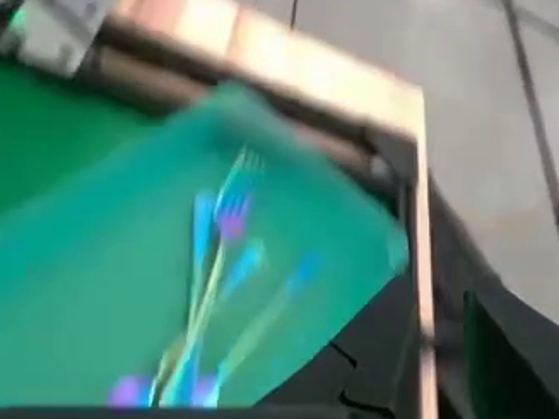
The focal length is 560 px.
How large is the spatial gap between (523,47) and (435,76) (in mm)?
779

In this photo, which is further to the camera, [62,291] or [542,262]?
[542,262]

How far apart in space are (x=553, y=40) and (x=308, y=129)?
2839mm

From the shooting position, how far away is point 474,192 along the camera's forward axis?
1946 mm

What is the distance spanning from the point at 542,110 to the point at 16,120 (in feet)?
8.106

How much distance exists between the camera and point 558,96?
2.539 m

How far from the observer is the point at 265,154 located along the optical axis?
0.473 metres

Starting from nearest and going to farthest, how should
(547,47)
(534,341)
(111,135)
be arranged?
1. (534,341)
2. (111,135)
3. (547,47)

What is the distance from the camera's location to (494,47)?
100.45 inches

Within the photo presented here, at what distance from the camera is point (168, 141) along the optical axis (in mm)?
418

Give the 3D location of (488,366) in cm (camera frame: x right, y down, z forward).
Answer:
(3.2, 2.4, 8.1)

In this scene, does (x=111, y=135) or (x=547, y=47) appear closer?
(x=111, y=135)

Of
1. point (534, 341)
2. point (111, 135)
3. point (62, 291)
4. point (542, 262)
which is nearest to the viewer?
point (534, 341)

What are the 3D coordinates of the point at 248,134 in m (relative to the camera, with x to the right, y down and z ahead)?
(-0.023, -0.061, 0.461)

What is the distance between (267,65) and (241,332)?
26.8 centimetres

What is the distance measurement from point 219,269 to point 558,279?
1819mm

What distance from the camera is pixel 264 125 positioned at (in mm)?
450

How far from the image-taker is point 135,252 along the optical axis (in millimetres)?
409

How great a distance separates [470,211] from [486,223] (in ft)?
0.238

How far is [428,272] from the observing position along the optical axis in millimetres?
477

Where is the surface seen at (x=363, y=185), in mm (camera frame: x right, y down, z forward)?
(78, -22, 503)

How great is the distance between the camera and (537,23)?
9.290ft

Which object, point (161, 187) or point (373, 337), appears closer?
point (373, 337)
